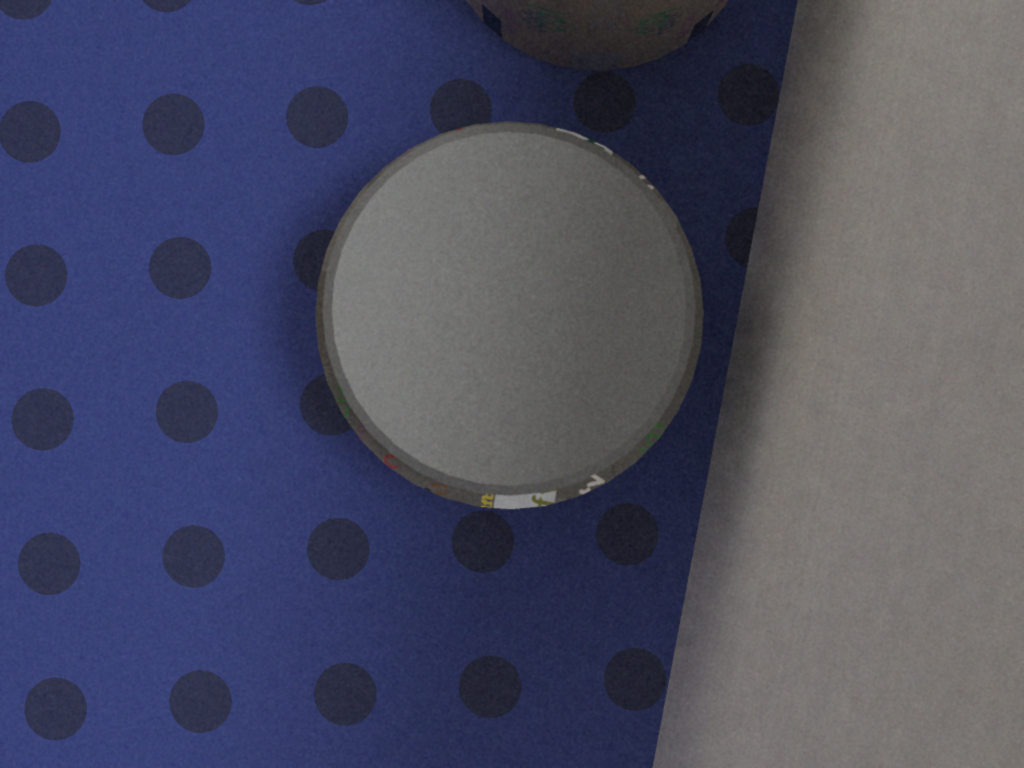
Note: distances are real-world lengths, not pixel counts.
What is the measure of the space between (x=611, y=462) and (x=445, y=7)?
0.487ft

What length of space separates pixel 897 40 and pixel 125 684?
0.863 feet

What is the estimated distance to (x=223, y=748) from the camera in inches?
19.56

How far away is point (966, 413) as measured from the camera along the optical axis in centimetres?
22.1

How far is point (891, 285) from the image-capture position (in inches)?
11.24

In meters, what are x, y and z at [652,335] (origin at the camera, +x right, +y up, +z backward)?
(0.027, 0.009, -0.403)

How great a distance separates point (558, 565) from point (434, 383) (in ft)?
0.353

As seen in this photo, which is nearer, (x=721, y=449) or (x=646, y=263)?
(x=646, y=263)

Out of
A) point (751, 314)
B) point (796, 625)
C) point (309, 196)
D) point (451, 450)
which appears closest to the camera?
point (796, 625)

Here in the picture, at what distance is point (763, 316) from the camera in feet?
1.450

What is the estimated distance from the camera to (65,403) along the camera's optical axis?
499mm

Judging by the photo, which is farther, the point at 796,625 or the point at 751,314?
the point at 751,314

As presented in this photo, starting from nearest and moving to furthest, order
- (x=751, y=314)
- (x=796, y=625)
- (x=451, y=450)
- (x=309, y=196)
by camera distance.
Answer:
(x=796, y=625) → (x=451, y=450) → (x=751, y=314) → (x=309, y=196)

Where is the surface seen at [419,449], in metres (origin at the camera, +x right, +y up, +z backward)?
(-0.018, -0.013, -0.403)

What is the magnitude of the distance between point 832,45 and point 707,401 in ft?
0.376

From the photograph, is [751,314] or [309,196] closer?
[751,314]

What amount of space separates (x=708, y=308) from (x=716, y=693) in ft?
0.423

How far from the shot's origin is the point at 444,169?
40.4 cm

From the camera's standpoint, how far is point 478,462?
40.3 cm

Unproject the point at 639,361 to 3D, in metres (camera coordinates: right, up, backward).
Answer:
(0.025, 0.004, -0.403)

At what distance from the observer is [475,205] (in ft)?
1.326

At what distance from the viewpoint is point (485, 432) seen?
403 millimetres

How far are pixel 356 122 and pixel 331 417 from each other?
0.072m
